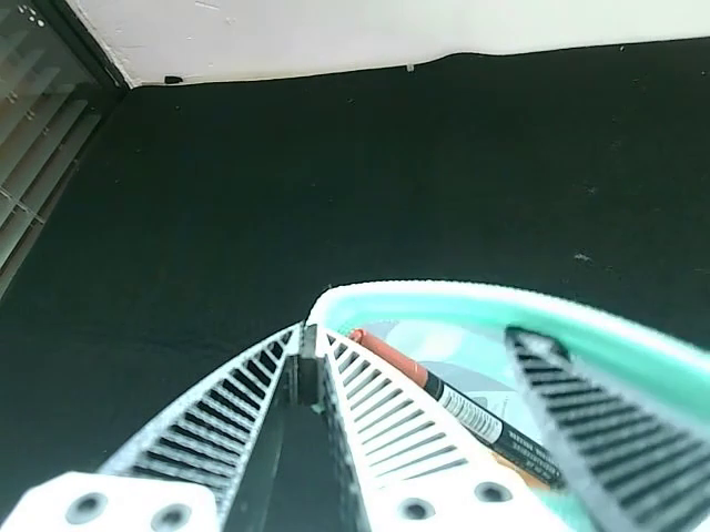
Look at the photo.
Question: What is the distance between the camera and the surface at column 178, row 388? [metres]
Answer: Roughly 0.412 m from the viewpoint.

Question: What's the camera's distance to the surface at column 249, row 19? [metres]
Answer: About 0.533 m from the camera.

Question: Please estimate how far the surface at column 178, row 388 lies from the surface at column 427, row 187. [metres]
Answer: approx 0.271 m

Question: Is the camera more than 0.82 m away from the surface at column 598, row 70? True or false?
Answer: false

